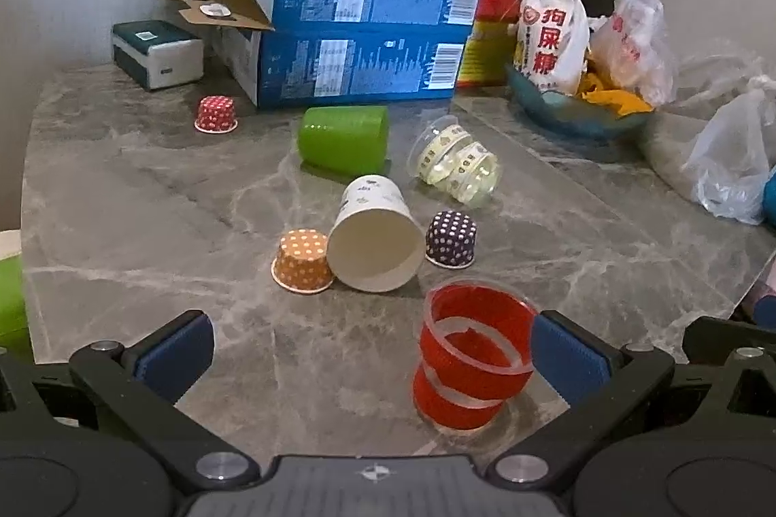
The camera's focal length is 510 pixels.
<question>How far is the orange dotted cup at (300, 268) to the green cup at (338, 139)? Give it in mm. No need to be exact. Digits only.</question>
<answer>162</answer>
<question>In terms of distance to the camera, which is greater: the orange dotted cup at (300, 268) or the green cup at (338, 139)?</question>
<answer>green cup</answer>
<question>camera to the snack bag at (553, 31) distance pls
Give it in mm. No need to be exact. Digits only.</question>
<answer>630</answer>
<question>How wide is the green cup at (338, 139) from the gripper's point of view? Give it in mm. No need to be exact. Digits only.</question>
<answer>87</answer>
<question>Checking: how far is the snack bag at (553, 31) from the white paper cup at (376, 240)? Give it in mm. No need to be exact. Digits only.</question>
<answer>449</answer>
